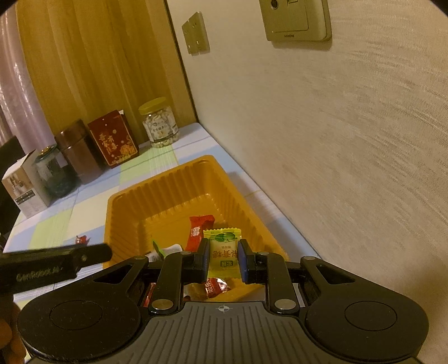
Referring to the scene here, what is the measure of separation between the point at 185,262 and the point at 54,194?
0.71 metres

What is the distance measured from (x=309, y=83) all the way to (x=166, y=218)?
0.32 metres

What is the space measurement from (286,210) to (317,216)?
0.08 meters

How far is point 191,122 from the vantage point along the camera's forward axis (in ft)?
2.32

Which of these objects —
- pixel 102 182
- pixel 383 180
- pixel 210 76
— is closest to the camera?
pixel 383 180

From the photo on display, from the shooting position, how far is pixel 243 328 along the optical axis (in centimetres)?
4.7

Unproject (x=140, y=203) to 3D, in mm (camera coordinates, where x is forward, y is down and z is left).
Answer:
(370, 16, 153)

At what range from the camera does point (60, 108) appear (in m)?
0.49

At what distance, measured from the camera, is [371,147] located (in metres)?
0.12

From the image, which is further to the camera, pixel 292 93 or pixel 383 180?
pixel 292 93

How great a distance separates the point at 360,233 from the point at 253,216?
0.415 feet

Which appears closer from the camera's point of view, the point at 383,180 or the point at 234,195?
the point at 383,180

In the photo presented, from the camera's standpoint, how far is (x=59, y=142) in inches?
18.99

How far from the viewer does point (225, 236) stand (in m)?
0.14

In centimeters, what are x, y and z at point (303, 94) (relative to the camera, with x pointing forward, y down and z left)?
(17.1, -9.3, -7.5)

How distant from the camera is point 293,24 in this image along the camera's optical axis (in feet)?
0.41

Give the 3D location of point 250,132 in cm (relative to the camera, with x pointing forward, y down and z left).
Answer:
(32.7, -10.1, -4.5)

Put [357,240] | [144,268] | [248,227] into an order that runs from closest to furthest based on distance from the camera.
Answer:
[144,268], [357,240], [248,227]

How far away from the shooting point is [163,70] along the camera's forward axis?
56.9cm

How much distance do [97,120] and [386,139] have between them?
24.91 inches

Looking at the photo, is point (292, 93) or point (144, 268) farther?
point (292, 93)

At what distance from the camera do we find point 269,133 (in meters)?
0.27

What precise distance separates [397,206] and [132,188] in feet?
1.25
